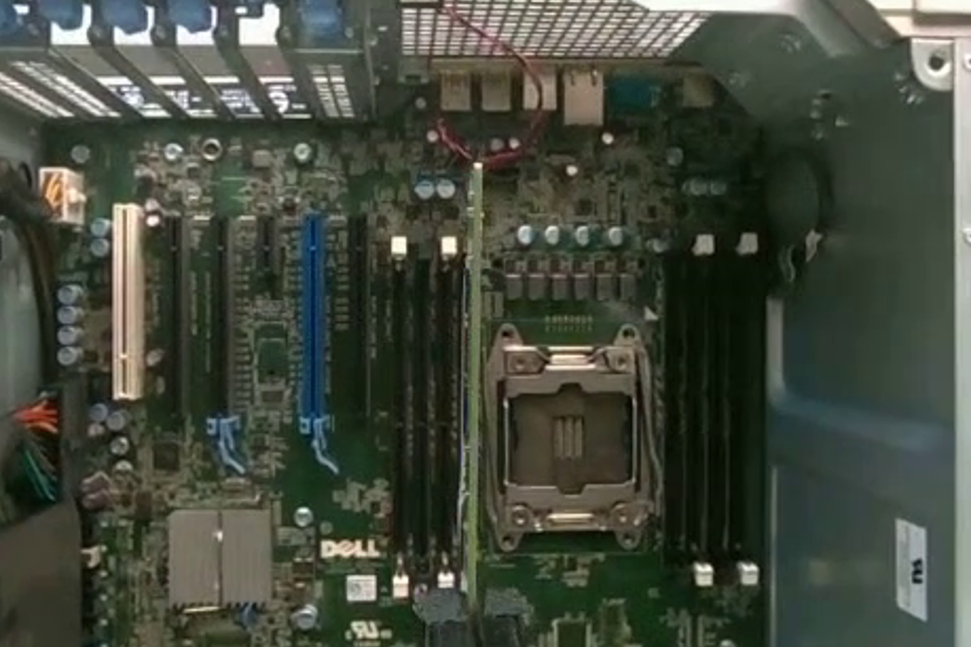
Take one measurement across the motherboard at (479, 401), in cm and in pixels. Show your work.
True span: about 30.3 cm
Edge pixels: (92, 431), (761, 380)
Span in the image = sqrt((761 - 92)^2 + (431 - 380)^2) = 671 px
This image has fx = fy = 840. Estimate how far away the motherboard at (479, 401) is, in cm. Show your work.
Distance from the camera = focal length * true span / span in the image = 840 * 30.3 / 671 = 37.9 cm
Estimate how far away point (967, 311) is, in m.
0.24
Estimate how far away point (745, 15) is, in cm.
25.2
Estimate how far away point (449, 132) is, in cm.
37.9
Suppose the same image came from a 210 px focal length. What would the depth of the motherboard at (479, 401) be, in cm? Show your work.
Distance from the camera = focal length * true span / span in the image = 210 * 30.3 / 671 = 9.5 cm
